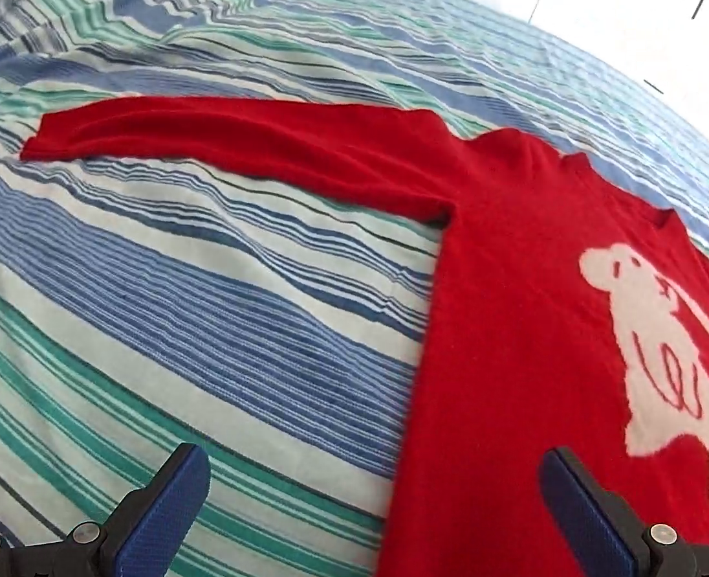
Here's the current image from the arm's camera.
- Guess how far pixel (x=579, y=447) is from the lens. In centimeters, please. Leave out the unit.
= 15.0
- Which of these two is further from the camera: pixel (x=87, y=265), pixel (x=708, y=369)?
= pixel (x=708, y=369)
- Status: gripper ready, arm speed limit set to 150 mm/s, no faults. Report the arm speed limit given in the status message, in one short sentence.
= The arm speed limit is 150 mm/s.
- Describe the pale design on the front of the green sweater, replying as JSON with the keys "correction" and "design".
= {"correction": "The sweater is red, not green.", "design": "a whitish animal figure with red line details"}
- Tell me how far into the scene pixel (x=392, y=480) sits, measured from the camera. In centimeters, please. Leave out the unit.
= 13.3
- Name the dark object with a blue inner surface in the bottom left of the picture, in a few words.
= A gripper finger
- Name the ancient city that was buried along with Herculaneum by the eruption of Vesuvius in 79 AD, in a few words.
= Pompeii
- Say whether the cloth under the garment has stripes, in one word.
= Yes
